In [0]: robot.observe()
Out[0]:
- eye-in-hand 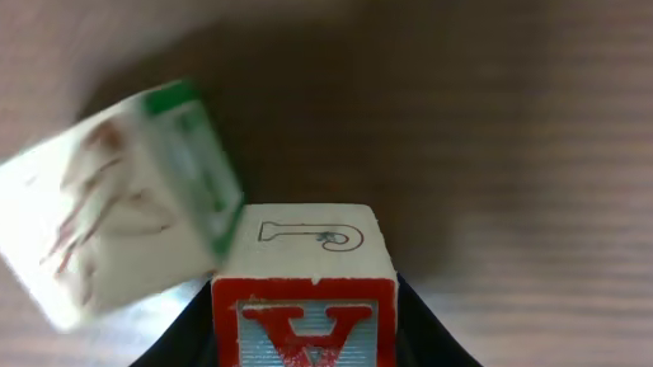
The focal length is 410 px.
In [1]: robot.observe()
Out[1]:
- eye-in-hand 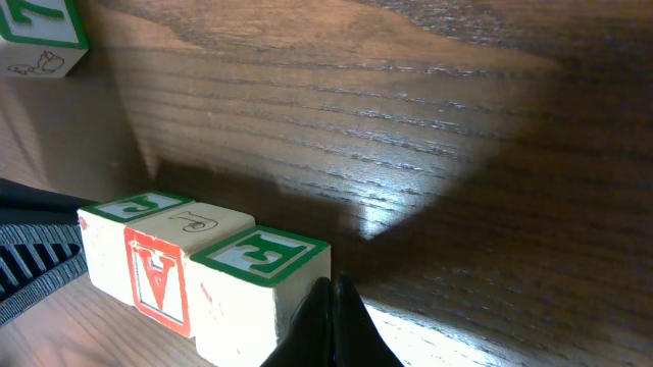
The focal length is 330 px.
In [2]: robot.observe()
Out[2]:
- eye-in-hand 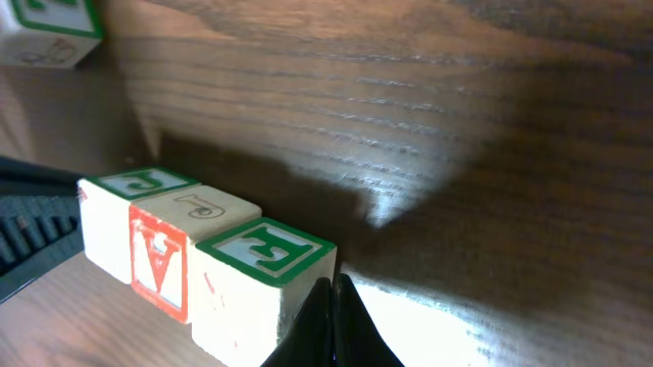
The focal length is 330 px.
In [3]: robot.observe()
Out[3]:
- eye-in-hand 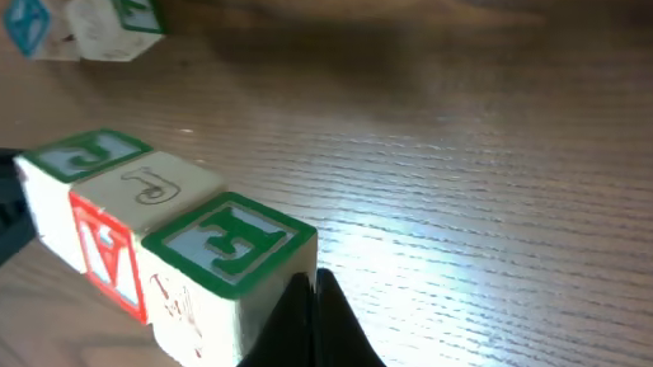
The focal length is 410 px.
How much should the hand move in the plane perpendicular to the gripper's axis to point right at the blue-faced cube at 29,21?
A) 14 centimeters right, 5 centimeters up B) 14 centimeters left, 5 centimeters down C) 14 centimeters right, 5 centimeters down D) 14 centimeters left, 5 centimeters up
D

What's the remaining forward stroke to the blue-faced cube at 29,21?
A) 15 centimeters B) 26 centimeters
A

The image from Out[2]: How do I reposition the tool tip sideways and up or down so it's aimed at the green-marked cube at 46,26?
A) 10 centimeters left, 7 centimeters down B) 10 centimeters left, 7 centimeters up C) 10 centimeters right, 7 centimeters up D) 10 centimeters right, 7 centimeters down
B

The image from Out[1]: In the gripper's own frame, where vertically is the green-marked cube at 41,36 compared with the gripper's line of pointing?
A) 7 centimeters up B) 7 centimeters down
A

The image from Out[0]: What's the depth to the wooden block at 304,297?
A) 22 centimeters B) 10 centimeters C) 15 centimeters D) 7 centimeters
D

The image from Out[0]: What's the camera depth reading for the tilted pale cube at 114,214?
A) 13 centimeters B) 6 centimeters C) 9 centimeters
B

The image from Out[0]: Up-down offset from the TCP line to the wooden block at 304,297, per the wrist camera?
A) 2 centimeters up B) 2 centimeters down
A

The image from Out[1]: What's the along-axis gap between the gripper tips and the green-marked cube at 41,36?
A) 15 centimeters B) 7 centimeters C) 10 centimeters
B

